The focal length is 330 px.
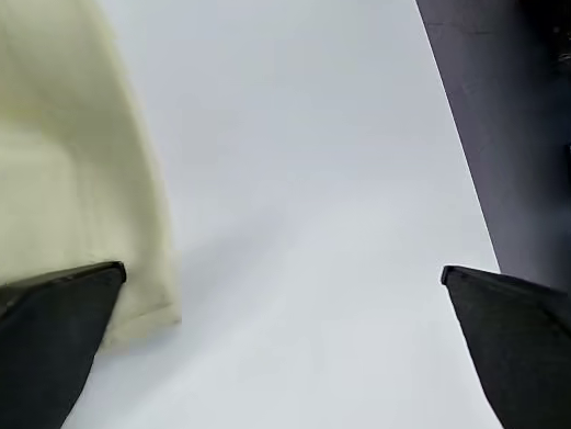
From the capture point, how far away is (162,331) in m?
0.100

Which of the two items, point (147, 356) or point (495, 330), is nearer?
point (495, 330)

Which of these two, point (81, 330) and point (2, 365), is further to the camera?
point (81, 330)

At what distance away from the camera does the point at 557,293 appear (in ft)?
0.204

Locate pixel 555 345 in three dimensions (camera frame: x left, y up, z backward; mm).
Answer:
(-46, -22, -55)

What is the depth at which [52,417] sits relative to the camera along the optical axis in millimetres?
66

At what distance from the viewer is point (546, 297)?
0.198ft

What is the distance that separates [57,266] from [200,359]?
0.050 metres

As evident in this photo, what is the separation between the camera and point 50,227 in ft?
0.296

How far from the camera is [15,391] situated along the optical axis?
5.7cm

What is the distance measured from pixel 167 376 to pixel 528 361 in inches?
3.68

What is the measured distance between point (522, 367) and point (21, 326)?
0.311 feet

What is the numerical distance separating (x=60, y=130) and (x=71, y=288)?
4.9 cm

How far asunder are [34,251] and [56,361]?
33 mm

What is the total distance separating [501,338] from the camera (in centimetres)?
7.0

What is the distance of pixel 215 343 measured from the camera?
4.31 inches

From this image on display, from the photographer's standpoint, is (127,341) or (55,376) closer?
(55,376)

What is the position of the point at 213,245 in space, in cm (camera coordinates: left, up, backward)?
(2.6, -1.1, -11.8)

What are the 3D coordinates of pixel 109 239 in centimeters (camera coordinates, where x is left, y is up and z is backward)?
(5.2, -0.8, -9.7)

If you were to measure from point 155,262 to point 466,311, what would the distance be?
0.295ft

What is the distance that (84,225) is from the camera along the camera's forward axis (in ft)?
0.311
